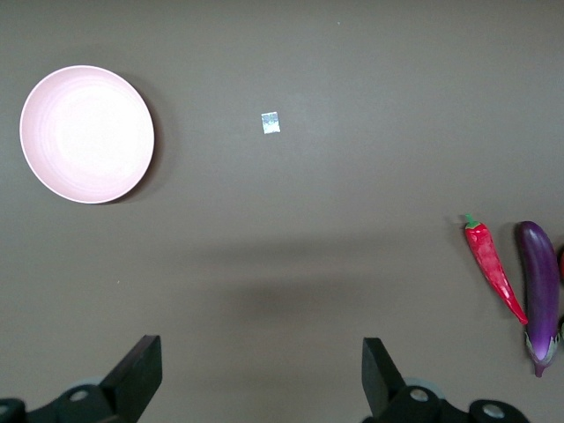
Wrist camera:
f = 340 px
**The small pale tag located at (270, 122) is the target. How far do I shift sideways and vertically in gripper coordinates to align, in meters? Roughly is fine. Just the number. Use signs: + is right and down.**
[-0.01, -0.17]

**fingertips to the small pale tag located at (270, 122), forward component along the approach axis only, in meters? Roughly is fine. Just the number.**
0.37

